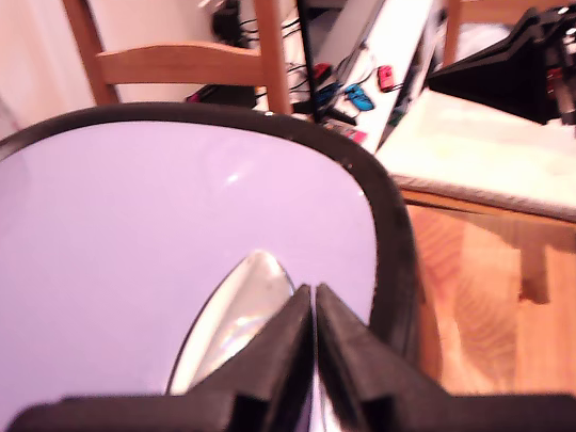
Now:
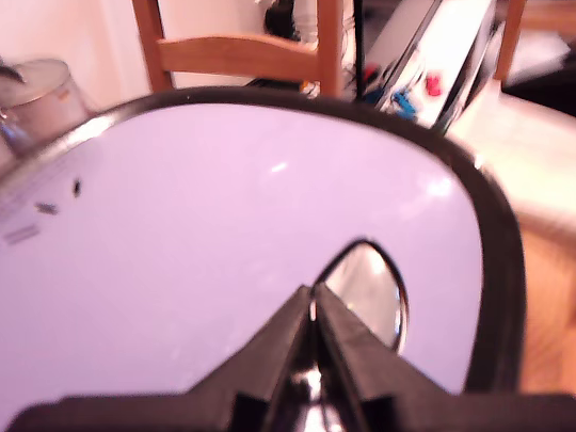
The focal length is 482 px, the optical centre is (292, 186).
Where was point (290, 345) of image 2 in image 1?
on the gripper
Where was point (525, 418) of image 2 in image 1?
on the gripper
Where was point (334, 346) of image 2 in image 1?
on the gripper
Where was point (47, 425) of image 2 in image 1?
on the gripper
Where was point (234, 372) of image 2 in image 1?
on the gripper
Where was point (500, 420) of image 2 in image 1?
on the gripper
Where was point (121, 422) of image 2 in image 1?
on the gripper
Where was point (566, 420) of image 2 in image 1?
on the gripper
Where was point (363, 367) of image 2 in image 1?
on the gripper
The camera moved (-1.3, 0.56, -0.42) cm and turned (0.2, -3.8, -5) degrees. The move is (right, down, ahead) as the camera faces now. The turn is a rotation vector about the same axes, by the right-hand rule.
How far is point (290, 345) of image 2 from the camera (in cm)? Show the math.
Match in image 1: it moves with the camera, so can't triangulate
Estimated depth ~ 9.6 cm
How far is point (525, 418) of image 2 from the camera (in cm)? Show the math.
Match in image 1: it moves with the camera, so can't triangulate
Estimated depth ~ 5.3 cm
